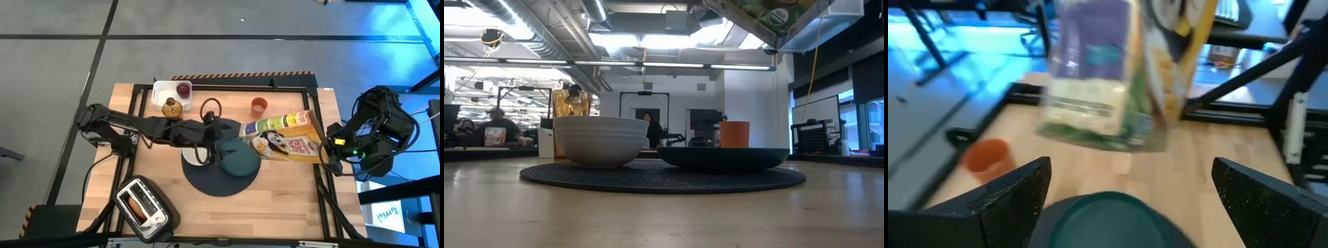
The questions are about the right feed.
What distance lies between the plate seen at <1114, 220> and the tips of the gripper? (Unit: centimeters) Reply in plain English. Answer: The plate seen at <1114, 220> is located 30.8 cm from the end effector's fingertips.
